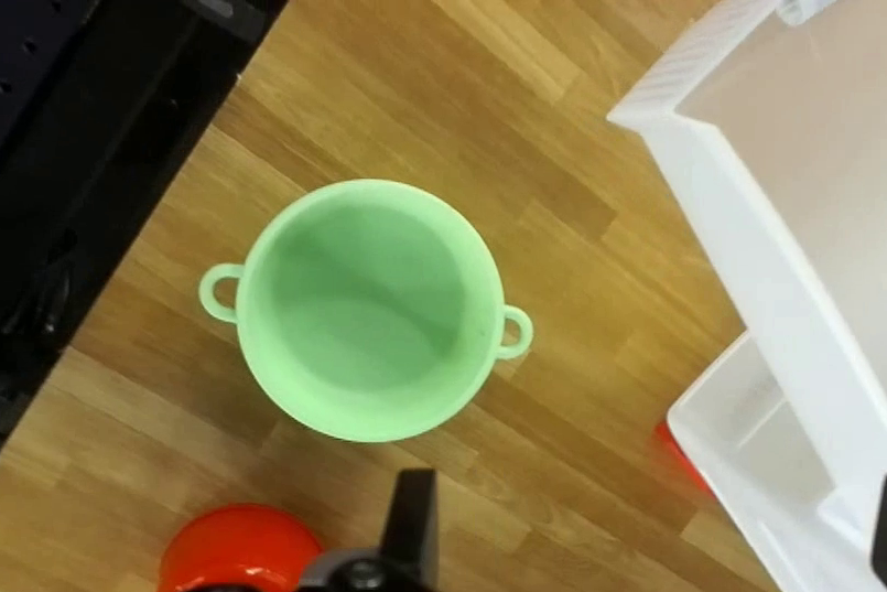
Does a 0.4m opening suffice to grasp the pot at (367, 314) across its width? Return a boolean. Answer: True
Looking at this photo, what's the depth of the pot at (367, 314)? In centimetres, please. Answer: 52.2cm
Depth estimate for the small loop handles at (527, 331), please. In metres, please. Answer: 0.515m
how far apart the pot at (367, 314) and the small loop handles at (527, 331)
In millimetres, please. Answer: 104mm
